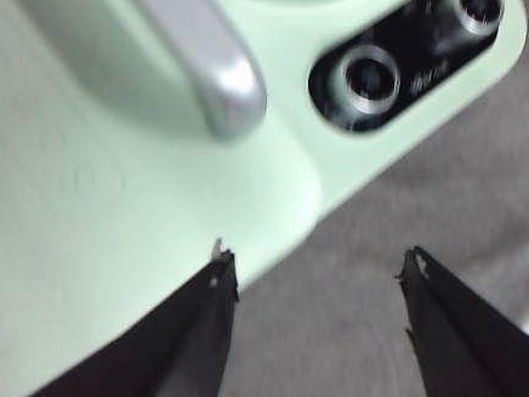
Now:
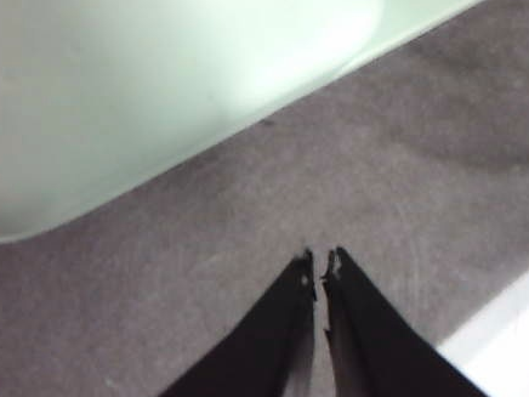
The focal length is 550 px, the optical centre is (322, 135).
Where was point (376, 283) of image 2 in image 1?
[357, 394]
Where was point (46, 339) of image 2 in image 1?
out of view
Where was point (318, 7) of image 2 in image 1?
[265, 207]
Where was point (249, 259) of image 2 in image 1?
[240, 391]
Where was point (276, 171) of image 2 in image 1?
[257, 307]
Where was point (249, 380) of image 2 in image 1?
on the gripper
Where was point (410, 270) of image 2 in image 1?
[387, 377]
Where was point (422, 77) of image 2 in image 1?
[381, 196]
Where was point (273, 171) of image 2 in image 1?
[254, 308]
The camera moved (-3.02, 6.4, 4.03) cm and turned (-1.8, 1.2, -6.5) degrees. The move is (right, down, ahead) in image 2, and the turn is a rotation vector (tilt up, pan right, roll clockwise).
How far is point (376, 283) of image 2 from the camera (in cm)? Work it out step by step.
Same point in image 1: (357, 394)
Lens distortion: small
With the camera's turn undone = (357, 394) rotated by (1.8, -1.2, 6.5) degrees = (317, 375)
Shift in y = 375 - 283 = 92 px
Pixels from centre = 375 - 135 = 240 px
Depth = (focal length · move down - pixels from centre · move ahead) / shift = (550 · 6.4 - 240 · 4.03) / 92 = (3520 - 967.2) / 92 = 2552.8 / 92 = 27.7 cm
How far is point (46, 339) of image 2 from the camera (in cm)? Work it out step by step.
Same point in image 1: out of view, so can't triangulate
Estimated depth ≈ 22.6 cm
